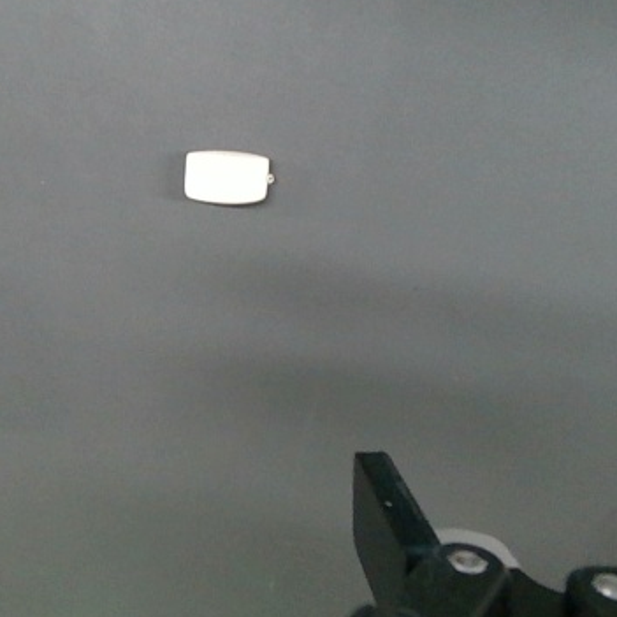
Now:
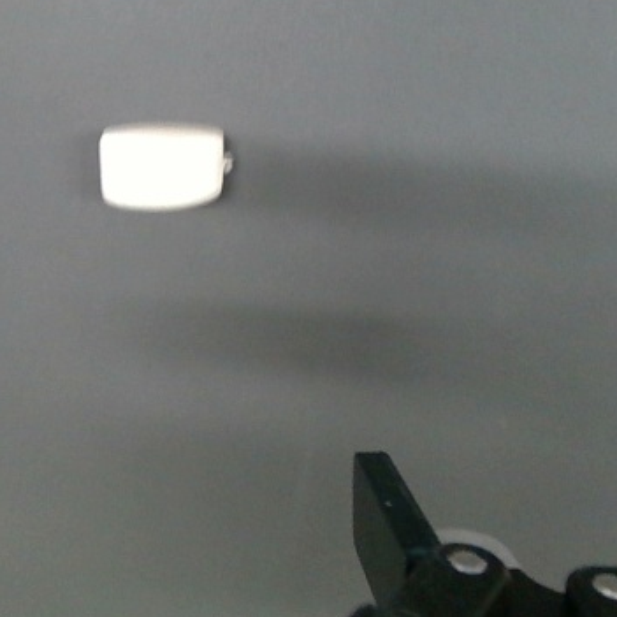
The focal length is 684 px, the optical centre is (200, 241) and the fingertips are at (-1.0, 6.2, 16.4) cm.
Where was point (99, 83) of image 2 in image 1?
[187, 120]
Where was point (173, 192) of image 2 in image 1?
[233, 194]
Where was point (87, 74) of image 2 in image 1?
[179, 114]
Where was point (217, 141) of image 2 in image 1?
[265, 163]
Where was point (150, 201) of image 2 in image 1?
[217, 199]
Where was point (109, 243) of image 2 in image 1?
[184, 229]
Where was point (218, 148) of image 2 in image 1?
[266, 168]
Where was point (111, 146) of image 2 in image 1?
[193, 161]
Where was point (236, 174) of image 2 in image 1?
[276, 186]
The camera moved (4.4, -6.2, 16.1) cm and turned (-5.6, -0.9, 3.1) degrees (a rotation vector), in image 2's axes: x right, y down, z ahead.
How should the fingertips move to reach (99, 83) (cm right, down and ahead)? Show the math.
Match in image 1: (187, 120)
Lens distortion: small
Without the rotation = (187, 120) rotated by (5.6, 0.9, -3.1) degrees = (189, 50)
Shift in x = 189 - 99 = 90 px
Pixels from centre = 189 - 200 = -11 px
Depth = (focal length * move right - pixels from centre * move ahead) / shift = (684 * 4.4 - (-11) * 16.1) / 90 = (3009.6 - (-177.1)) / 90 = 3186.7 / 90 = 35.4 cm
Right of the camera = (x - centre x) * depth / focal length = (99 - 200) * 35.4 / 684 = -5.2 cm
Down from the camera = (y - centre y) * depth / focal length = (83 - 241) * 35.4 / 684 = -8.2 cm
From the fingertips = (right, down, depth) - fingertips = (-5.2, -8.2, 35.4) - (-1.0, 6.2, 16.4) = (-4.2, -14.4, 19.0) cm
Between the fingers? no
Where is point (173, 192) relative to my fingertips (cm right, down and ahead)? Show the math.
Match in image 1: (233, 194)
Lens distortion: small
Without the rotation = (233, 194) rotated by (5.6, 0.9, -3.1) degrees = (240, 124)
Shift in y = 124 - 192 = -68 px
Pixels from centre = 124 - 241 = -117 px
Depth = (focal length * move down - pixels from centre * move ahead) / shift = (684 * (-6.2) - (-117) * 16.1) / (-68) = (-4240.8 - (-1883.7)) / (-68) = -2357.1 / (-68) = 34.7 cm
Right of the camera = (x - centre x) * depth / focal length = (173 - 200) * 34.7 / 684 = -1.4 cm
Down from the camera = (y - centre y) * depth / focal length = (192 - 241) * 34.7 / 684 = -2.5 cm
From the fingertips = (right, down, depth) - fingertips = (-1.4, -2.5, 34.7) - (-1.0, 6.2, 16.4) = (-0.4, -8.7, 18.3) cm
Between the fingers? no
